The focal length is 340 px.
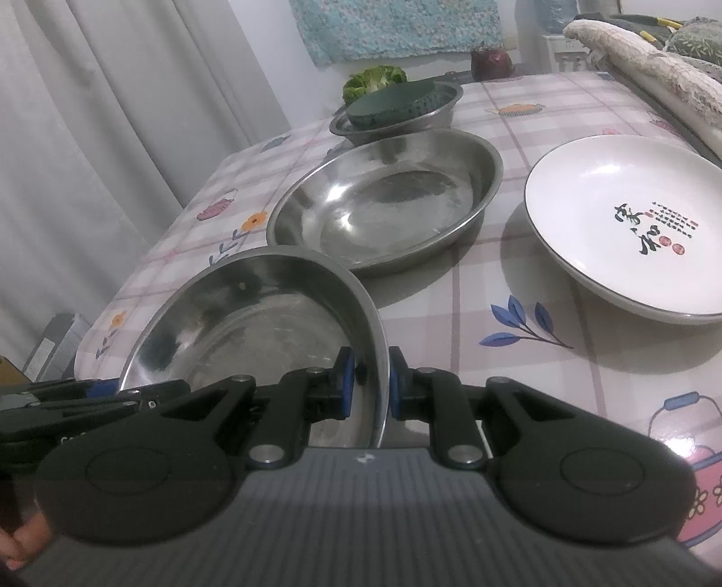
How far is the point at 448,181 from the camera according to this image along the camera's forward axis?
28.6 cm

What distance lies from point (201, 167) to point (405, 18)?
1479mm

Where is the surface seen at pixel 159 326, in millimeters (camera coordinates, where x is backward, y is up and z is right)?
(-191, -34, -137)

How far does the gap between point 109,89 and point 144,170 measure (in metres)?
0.411

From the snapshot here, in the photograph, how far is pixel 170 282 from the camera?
0.356 metres

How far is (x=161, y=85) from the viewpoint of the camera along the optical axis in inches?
47.41

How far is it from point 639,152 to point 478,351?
0.217 meters

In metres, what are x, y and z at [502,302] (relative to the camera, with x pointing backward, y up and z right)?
(-0.184, -0.016, 0.079)

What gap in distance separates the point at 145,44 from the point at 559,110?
5.761 ft

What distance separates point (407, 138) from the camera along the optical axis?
1.020 ft

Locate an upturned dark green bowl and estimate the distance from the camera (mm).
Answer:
(392,106), 335 mm

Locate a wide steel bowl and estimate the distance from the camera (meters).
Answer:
[252, 325], 0.198 meters

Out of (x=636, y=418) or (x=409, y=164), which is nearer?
(x=636, y=418)

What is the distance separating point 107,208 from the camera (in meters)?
1.024

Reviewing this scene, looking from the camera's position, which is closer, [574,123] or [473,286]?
[473,286]

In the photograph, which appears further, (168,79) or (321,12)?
(321,12)

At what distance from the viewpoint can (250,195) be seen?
0.451m

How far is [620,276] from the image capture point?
0.154 metres

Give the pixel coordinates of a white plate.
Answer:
[631, 225]

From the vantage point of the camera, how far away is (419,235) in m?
0.252
